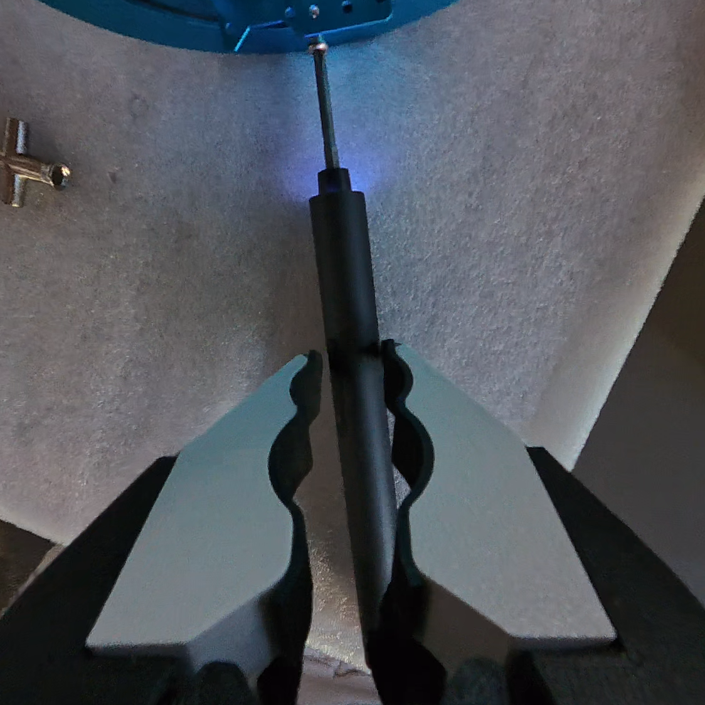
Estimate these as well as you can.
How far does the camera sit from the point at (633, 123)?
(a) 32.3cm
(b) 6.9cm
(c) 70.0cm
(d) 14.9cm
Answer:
(d)
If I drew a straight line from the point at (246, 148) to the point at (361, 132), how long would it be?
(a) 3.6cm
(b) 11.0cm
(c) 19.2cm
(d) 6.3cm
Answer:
(a)
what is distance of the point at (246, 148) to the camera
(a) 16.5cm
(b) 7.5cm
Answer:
(a)
